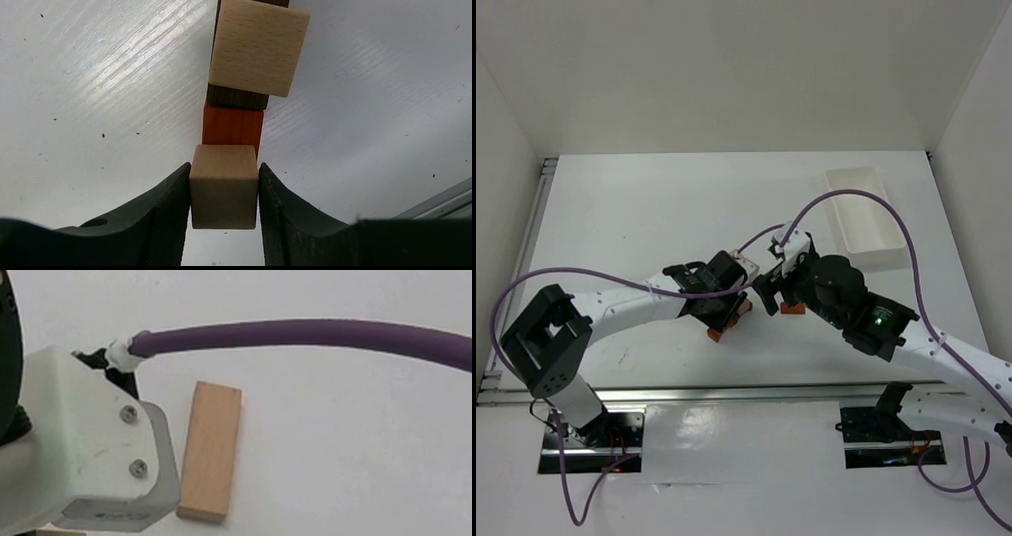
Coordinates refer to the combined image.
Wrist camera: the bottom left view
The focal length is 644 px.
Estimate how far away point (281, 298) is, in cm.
46.7
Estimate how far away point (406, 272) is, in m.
0.492
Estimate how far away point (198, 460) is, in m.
0.394
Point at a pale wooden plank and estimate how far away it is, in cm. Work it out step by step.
Location: (208, 450)
Edges: (185, 449), (236, 455)
Apparent size = sqrt((236 - 185)^2 + (455 - 449)^2) = 51 px
Actual size ≈ 3.1 cm
Distance = focal length * actual size / apparent size = 644 * 3.1 / 51 = 39.1 cm
